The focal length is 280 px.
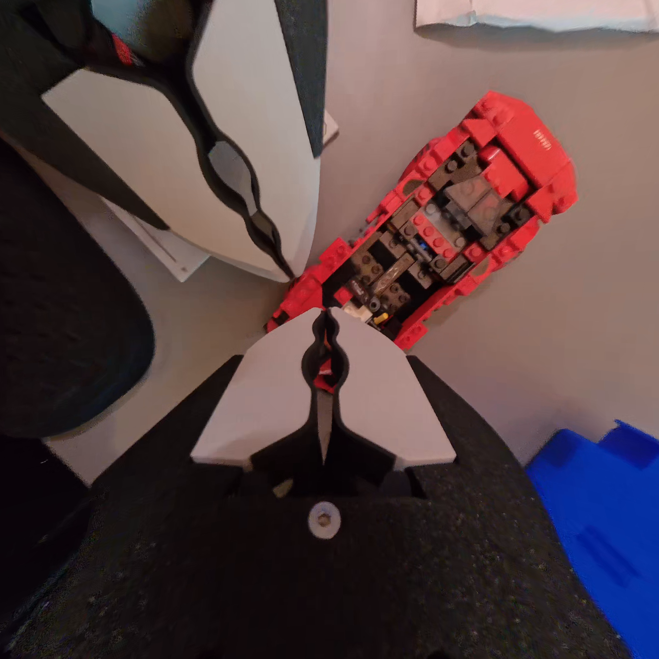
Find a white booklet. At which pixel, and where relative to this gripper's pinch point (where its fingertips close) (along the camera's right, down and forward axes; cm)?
[171, 246], offset (-9.2, -4.0, 2.0)

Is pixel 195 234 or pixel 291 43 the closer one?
pixel 291 43

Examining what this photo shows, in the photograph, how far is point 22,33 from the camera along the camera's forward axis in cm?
6.0

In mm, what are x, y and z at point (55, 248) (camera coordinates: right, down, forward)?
(-149, -44, 150)

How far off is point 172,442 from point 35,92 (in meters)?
0.091

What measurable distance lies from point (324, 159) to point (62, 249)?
15.2 cm

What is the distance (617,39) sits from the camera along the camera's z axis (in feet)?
0.471

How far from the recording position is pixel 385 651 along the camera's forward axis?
37 millimetres

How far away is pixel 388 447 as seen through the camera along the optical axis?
0.216 ft

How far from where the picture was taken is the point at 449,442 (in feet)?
0.219

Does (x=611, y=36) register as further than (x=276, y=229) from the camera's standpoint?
Yes

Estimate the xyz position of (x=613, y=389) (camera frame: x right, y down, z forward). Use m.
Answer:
(0.182, 0.039, 0.177)

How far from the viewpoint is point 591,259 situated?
0.536 feet

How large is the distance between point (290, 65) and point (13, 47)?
62 millimetres

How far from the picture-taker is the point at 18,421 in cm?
16.6

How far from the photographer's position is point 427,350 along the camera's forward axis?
17.5 cm

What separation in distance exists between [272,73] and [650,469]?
21.9 centimetres

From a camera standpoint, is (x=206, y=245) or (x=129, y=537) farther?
(x=206, y=245)
